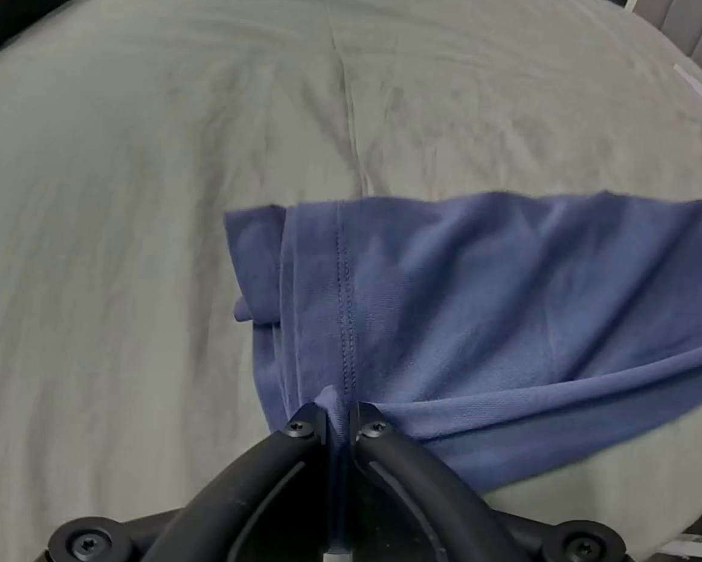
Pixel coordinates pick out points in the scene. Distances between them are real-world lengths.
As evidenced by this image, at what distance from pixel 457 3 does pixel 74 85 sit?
46.0cm

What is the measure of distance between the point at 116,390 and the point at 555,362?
0.597ft

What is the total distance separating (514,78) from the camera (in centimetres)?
25.2

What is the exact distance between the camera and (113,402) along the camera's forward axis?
4.27 inches

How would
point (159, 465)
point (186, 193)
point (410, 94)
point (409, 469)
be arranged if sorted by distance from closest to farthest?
point (409, 469) → point (159, 465) → point (186, 193) → point (410, 94)

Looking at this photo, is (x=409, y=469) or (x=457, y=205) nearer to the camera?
(x=409, y=469)

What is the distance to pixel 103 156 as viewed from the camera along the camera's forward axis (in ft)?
0.547

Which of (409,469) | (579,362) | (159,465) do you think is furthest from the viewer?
(579,362)

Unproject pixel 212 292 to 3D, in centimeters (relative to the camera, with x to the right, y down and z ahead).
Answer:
(-5.7, 0.5, 13.4)

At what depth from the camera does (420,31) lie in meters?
0.277

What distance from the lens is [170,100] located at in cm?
19.4

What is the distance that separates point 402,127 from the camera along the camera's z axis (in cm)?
19.7

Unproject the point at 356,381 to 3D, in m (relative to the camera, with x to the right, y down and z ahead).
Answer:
(0.002, 0.035, 0.118)

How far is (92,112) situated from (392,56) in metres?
0.245

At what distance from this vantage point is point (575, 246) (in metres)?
0.156

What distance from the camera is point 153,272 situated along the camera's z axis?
135 millimetres

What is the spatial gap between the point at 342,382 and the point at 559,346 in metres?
0.097

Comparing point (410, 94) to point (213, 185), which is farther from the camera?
point (410, 94)

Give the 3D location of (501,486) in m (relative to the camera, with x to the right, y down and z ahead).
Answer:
(0.068, 0.093, 0.129)

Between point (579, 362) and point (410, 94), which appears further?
point (410, 94)

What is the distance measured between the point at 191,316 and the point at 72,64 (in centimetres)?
34.2

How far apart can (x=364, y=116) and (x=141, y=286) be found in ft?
0.523

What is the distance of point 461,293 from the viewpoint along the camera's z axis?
142mm
